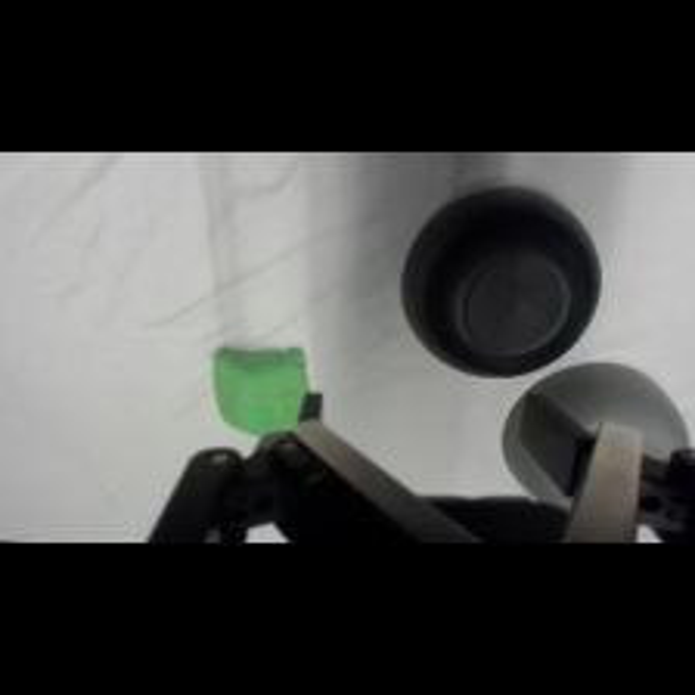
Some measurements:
The distance from the camera to pixel (1, 224) is 0.368 m.
Pixel (482, 398) sits 0.401 m from the camera.
From the lens, pixel (293, 386) is about 0.388 m away.
Along the camera's viewing axis, pixel (66, 290) is 0.387 m out.
Straight-line distance, pixel (234, 302) to pixel (293, 386): 0.104 m.
From the viewpoint of this photo, pixel (349, 339) is 0.387 m away.
